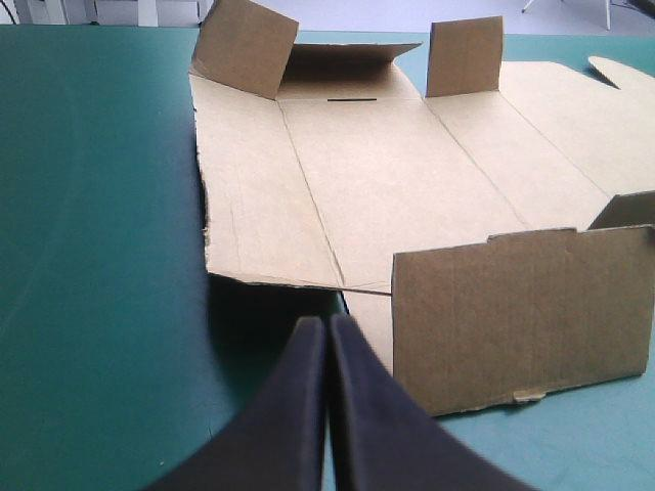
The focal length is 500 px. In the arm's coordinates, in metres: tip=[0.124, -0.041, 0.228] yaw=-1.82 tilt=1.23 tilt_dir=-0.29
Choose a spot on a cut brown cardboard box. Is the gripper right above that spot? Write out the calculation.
Cut brown cardboard box: at (335, 171)
Going straight down, the gripper lands: below the image
Error right in the image ~ 0.032 m
Error up in the image ~ 0.320 m
Image right, in the arm's axes = (cos(yaw), sin(yaw)) = (cos(-1.82), sin(-1.82)) = (-0.247, -0.969)
Image up, in the arm's axes = (-sin(yaw), cos(yaw)) = (0.969, -0.247)
Move = error right * image right + error up * image up = 0.032 * (-0.247, -0.969) + 0.320 * (0.969, -0.247) = (0.302, -0.110) m
New position = tip + move = (0.124, -0.041) + (0.302, -0.110) = (0.426, -0.151) m
Length of the move = sqrt(0.302**2 + (-0.110)**2) = 0.321 m
Lined up (within 0.02 m)? 0.321 >= 0.02, so no
